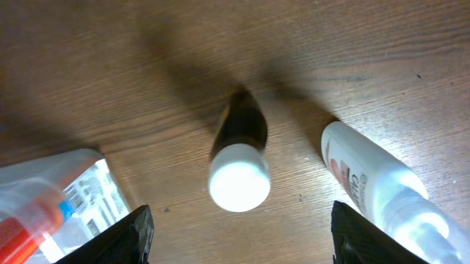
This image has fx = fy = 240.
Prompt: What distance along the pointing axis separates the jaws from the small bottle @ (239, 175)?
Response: 20 millimetres

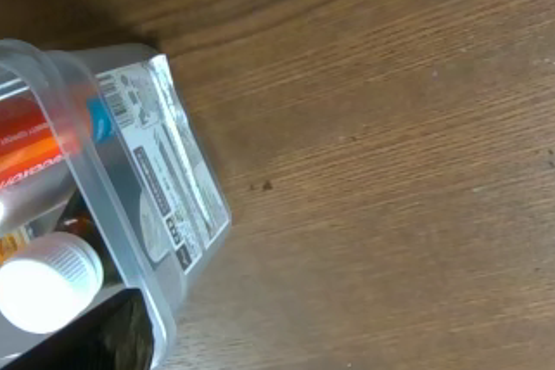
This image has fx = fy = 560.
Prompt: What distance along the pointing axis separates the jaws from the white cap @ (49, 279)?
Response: 74 millimetres

